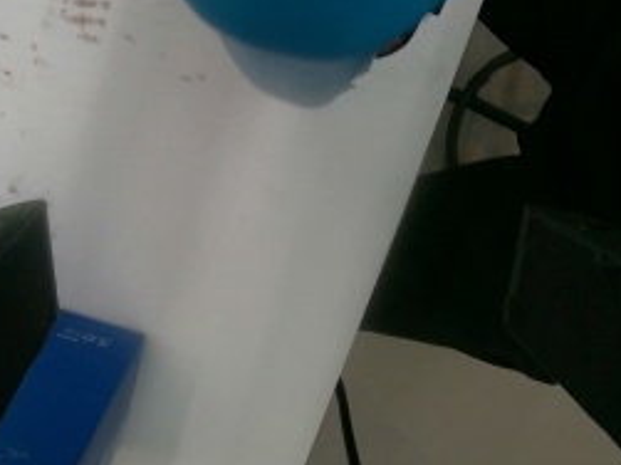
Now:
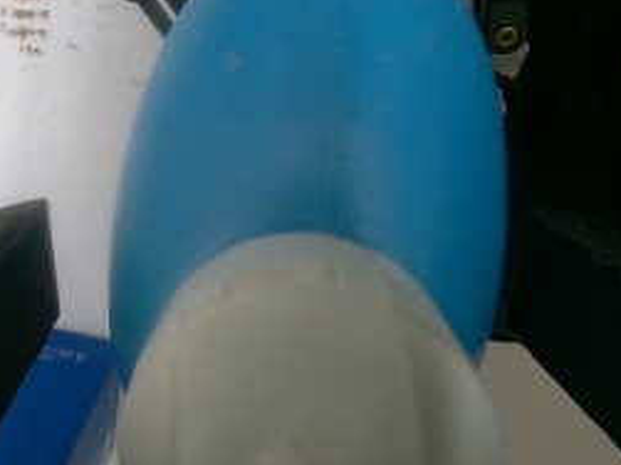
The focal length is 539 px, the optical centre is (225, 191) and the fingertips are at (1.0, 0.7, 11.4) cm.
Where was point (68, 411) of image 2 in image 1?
[91, 391]
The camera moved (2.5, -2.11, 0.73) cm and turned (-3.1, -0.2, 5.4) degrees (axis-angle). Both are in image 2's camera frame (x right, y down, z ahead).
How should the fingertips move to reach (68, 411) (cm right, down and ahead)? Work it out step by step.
Same point in image 1: (91, 391)
Lens distortion: small
With the camera's turn undone = (91, 391) rotated by (3.1, 0.2, -5.4) degrees = (113, 370)
Parallax in x = 113 - 68 = 45 px
Pixels from centre = 113 - 225 = -112 px
Depth = (focal length * move right - pixels from centre * move ahead) / parallax = (539 * 2.5 - (-112) * 0.73) / 45 = (1347.5 - (-81.76)) / 45 = 1429.26 / 45 = 31.8 cm
Right of the camera: about -9.4 cm
Down from the camera: about 13.1 cm
From the fingertips = (right, down, depth) - fingertips = (-9.4, 13.1, 31.8) - (1.0, 0.7, 11.4) = (-10.4, 12.4, 20.4) cm
Between the fingers? no
